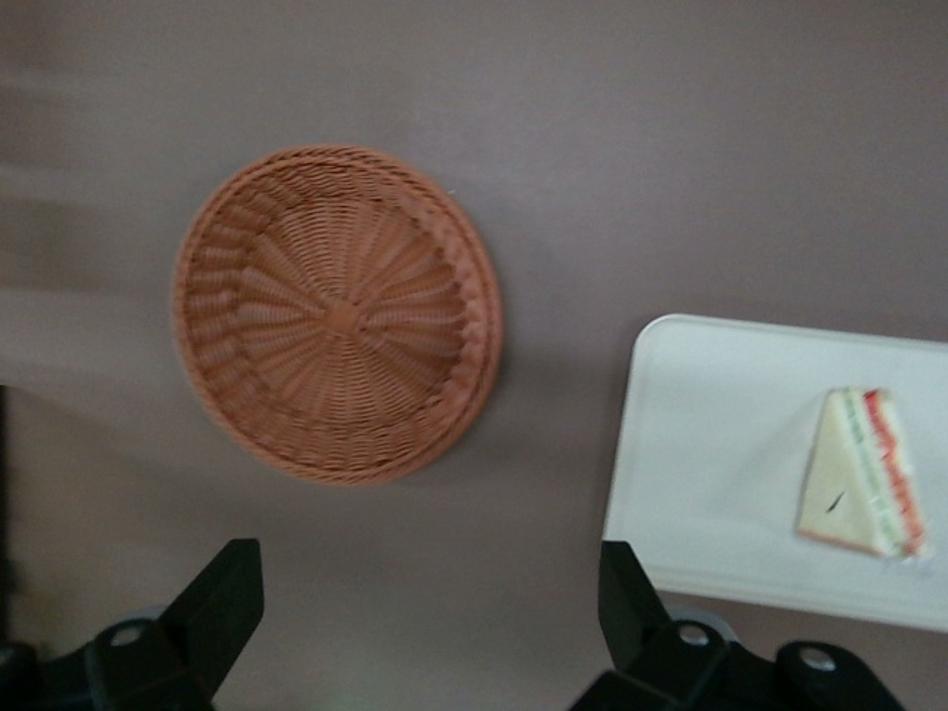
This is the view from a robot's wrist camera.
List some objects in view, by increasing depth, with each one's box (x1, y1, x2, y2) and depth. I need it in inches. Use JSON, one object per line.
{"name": "white tray", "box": [603, 316, 948, 631], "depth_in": 20.7}
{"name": "brown wicker basket", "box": [173, 145, 502, 484], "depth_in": 20.9}

